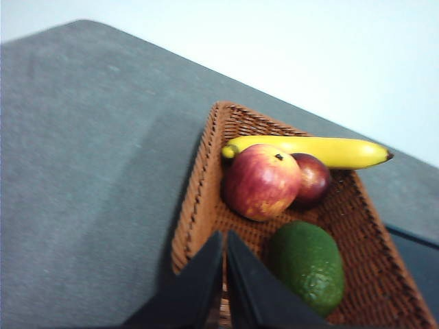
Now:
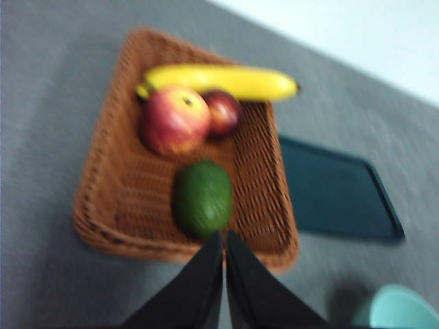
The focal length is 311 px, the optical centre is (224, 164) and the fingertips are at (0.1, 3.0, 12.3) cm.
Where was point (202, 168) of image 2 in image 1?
[302, 225]
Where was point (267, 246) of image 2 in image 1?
out of view
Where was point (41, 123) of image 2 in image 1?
[128, 178]
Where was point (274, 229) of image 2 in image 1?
[400, 319]
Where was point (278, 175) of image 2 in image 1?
[389, 248]
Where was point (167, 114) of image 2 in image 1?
[259, 167]
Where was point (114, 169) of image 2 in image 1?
[208, 221]
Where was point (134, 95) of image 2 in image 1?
[220, 157]
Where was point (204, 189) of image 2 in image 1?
[310, 248]
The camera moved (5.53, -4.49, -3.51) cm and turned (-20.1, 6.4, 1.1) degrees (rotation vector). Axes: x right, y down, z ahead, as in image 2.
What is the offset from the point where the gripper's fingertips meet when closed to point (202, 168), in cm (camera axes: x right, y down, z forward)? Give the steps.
Match in image 1: (302, 225)
Lens distortion: small
Corrected for the turn = (302, 225) rotated by (20.1, -6.4, -1.1) degrees = (265, 113)
Parallax in x = 265 − 202 = 63 px
Pixels from centre = 265 − 224 = 41 px
Depth = (focal length × move right − pixels from centre × move ahead) ÷ parallax = (311 × 5.53 − 41 × (-3.51)) ÷ 63 = (1719.83 − (-143.91)) ÷ 63 = 1863.74 ÷ 63 = 29.6 cm
Right of the camera = (x − centre x) × depth ÷ focal length = (202 − 224) × 29.6 ÷ 311 = -2.1 cm
Down from the camera = (y − centre y) × depth ÷ focal length = (168 − 164) × 29.6 ÷ 311 = 0.4 cm
Offset = (right, down, depth) − fingertips = (-2.1, 0.4, 29.6) − (0.1, 3.0, 12.3) = (-2.2, -2.6, 17.3) cm
Would the fingertips close on that exact spot? no
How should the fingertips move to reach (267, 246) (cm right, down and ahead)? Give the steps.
Match in image 1: out of view, so can't triangulate
Estimated depth ≈ 30.3 cm
Right of the camera = (x − centre x) × depth ÷ focal length = (267 − 224) × 30.3 ÷ 311 = 4.2 cm
Down from the camera = (y − centre y) × depth ÷ focal length = (246 − 164) × 30.3 ÷ 311 = 8.0 cm
Offset = (right, down, depth) − fingertips = (4.2, 8.0, 30.3) − (0.1, 3.0, 12.3) = (4.1, 5.0, 18.0) cm
Would the fingertips close on that exact spot? no
